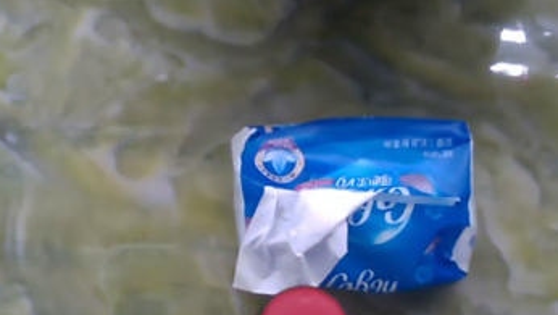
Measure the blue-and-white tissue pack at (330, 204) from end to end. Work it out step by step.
True span ≈ 14.1 cm
Edge pixels: (236, 206), (473, 203)
Apparent span = sqrt((473 - 236)^2 + (206 - 203)^2) = 237 px
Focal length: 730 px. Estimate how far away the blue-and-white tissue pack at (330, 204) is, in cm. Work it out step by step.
Depth = focal length * true span / apparent span = 730 * 14.1 / 237 = 43.4 cm
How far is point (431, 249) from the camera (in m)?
0.437
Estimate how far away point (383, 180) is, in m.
0.436
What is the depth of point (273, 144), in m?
0.445
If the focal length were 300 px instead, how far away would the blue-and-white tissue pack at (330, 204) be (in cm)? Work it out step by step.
Depth = focal length * true span / apparent span = 300 * 14.1 / 237 = 17.8 cm
